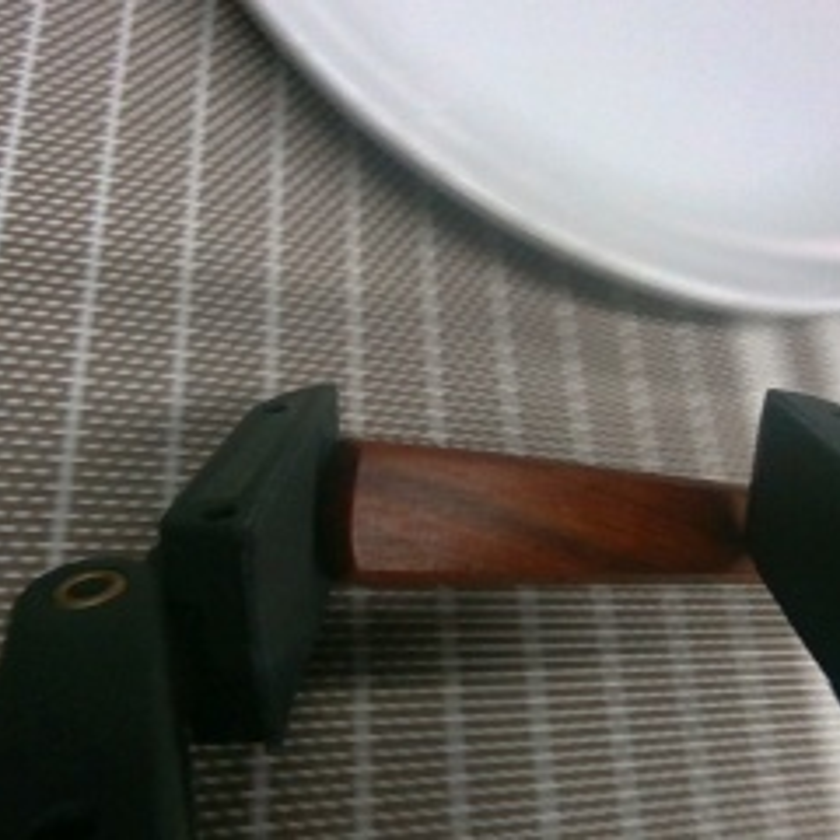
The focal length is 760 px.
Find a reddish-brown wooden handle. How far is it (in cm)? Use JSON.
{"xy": [456, 516], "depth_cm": 8.5}
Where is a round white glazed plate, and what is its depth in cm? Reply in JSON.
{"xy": [733, 148], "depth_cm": 16.9}
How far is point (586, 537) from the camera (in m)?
0.090
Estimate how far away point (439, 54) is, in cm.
14.6
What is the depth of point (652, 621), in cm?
12.0
